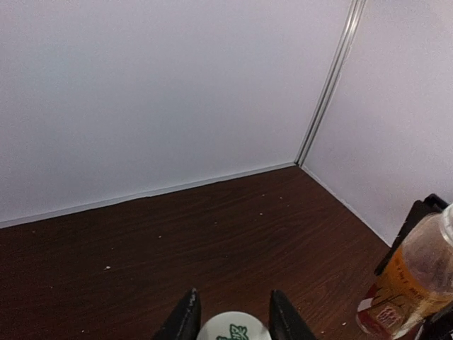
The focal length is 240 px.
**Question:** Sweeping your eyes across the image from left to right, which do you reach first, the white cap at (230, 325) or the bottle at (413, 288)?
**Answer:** the white cap

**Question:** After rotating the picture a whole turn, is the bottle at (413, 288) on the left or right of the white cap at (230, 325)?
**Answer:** right

